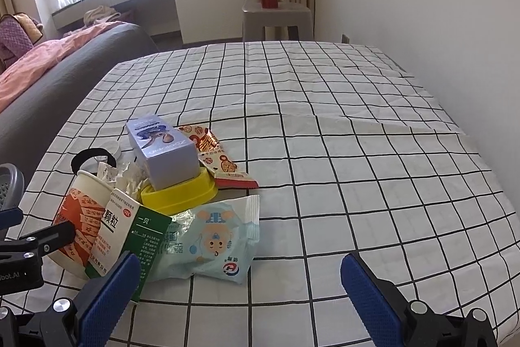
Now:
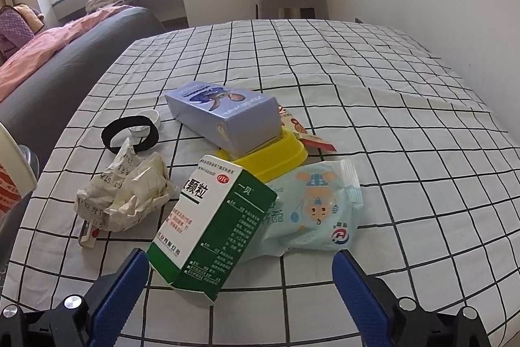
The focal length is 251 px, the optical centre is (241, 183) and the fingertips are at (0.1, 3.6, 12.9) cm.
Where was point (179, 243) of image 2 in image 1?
[104, 263]
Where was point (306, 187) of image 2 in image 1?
[205, 224]
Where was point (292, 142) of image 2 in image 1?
[203, 182]
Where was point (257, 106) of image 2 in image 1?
[177, 149]
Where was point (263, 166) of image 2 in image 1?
[172, 201]
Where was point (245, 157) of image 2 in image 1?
[158, 191]
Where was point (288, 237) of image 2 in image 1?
[190, 265]
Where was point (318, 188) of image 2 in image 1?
[216, 225]
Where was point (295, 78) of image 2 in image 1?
[243, 109]
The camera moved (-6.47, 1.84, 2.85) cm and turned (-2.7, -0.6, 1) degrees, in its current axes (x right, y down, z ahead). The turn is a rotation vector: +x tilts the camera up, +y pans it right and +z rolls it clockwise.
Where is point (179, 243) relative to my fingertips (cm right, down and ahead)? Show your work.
In image 1: (104, 263)
Lens distortion: too large to triangulate
Depth: about 13.7 cm
Right of the camera: about -3.5 cm
Down from the camera: about 3.4 cm
From the fingertips = (right, down, depth) - fingertips = (-3.5, 3.4, 13.7) - (0.1, 3.6, 12.9) = (-3.6, -0.2, 0.8) cm
Between the fingers? maybe
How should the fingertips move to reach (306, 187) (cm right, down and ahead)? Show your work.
In image 1: (205, 224)
Lens distortion: small
Without the rotation = (205, 224) rotated by (2.7, 0.6, -1) degrees = (209, 212)
Shift in x = 209 - 306 = -97 px
Pixels from centre = 209 - 241 = -32 px
Depth = (focal length * move right - pixels from centre * move ahead) / shift = (251 * (-6.47) - (-32) * 2.85) / (-97) = (-1623.97 - (-91.2)) / (-97) = -1532.77 / (-97) = 15.8 cm
Right of the camera = (x - centre x) * depth / focal length = (306 - 241) * 15.8 / 251 = 4.1 cm
Down from the camera = (y - centre y) * depth / focal length = (187 - 183) * 15.8 / 251 = 0.3 cm
From the fingertips = (right, down, depth) - fingertips = (4.1, 0.3, 15.8) - (0.1, 3.6, 12.9) = (4.0, -3.3, 2.9) cm
Between the fingers? no
